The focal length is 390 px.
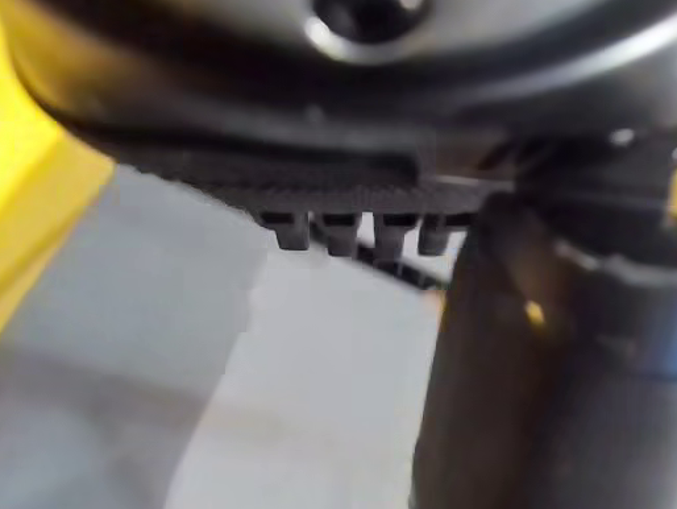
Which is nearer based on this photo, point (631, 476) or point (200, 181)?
point (631, 476)

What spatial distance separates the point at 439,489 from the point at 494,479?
0.013m

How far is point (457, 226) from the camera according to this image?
103mm

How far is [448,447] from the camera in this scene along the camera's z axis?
0.058 metres

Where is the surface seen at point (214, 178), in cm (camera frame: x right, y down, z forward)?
(-2.0, -1.2, 6.6)

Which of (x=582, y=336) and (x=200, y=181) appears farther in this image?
(x=200, y=181)

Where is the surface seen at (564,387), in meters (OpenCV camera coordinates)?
(0.027, 0.016, 0.043)

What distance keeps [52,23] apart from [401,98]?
0.137 ft

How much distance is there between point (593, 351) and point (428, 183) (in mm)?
33

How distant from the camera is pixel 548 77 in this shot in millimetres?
46

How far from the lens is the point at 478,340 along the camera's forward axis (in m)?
0.054

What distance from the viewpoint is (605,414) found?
4.2 centimetres

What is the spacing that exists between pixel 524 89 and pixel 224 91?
3.7cm

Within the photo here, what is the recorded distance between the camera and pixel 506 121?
5.0cm

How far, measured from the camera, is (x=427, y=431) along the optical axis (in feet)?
0.212

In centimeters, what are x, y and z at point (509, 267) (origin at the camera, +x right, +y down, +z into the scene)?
(2.3, 0.2, 5.1)

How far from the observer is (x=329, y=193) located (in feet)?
0.228

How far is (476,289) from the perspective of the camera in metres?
0.056

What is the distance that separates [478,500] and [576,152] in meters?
0.050

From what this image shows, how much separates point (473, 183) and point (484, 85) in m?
0.016
